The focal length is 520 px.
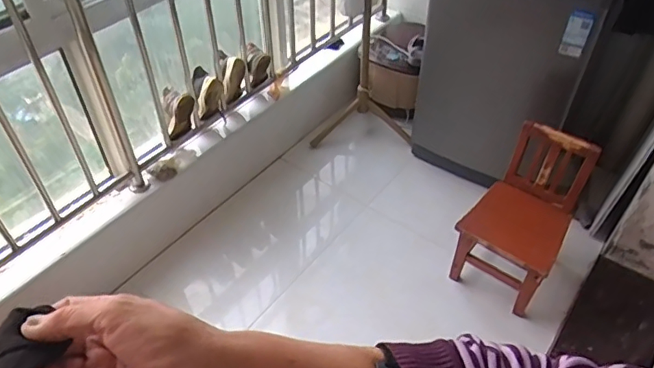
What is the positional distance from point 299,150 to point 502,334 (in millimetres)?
1041

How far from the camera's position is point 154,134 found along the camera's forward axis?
1671mm

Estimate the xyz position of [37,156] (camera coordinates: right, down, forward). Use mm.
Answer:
(-797, -75, 1430)

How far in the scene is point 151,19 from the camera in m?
1.439

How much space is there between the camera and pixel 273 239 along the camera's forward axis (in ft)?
7.402

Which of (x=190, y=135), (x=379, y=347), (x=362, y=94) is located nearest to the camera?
(x=379, y=347)

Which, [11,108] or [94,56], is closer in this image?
[11,108]

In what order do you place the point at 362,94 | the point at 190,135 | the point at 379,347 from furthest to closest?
1. the point at 362,94
2. the point at 190,135
3. the point at 379,347

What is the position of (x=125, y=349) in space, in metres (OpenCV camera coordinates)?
(-0.115, 0.095, 0.297)

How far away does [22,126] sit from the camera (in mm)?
1266

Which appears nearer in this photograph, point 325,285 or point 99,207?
point 99,207

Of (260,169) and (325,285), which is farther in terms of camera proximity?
(260,169)

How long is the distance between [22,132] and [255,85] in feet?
2.713

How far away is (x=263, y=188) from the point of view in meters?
2.154

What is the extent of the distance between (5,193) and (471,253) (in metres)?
1.307

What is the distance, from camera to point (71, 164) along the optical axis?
4.877 ft

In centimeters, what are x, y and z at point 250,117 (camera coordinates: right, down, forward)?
(-29.1, -25.4, 197.8)

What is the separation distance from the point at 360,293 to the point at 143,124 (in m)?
0.907

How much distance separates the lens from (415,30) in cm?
211.2

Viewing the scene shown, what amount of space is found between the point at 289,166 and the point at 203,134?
0.458 m

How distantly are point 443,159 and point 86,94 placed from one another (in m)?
1.250

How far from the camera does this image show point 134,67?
1472 mm

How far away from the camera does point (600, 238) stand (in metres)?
1.775
